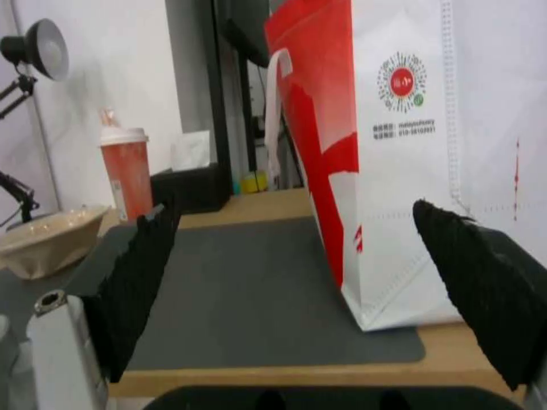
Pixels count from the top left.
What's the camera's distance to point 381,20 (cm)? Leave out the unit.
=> 26.7
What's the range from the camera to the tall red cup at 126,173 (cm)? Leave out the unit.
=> 50.0
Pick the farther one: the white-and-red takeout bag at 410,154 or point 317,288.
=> point 317,288
